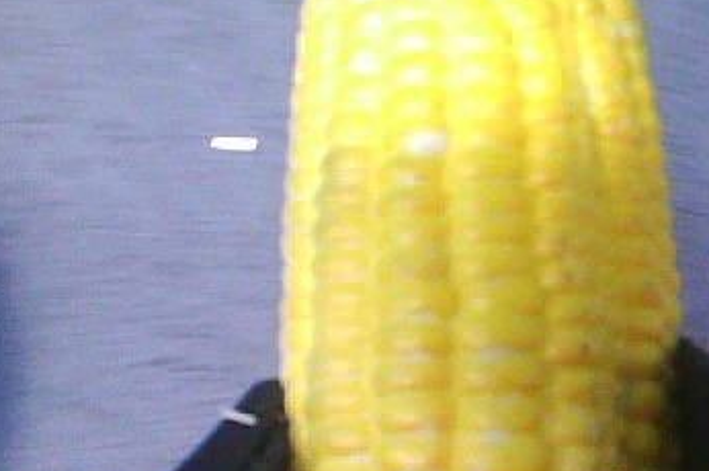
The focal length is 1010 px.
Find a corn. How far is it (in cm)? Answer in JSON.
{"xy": [482, 283], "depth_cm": 9.2}
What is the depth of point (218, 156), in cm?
27.7
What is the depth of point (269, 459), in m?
0.09
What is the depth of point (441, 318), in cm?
9.1
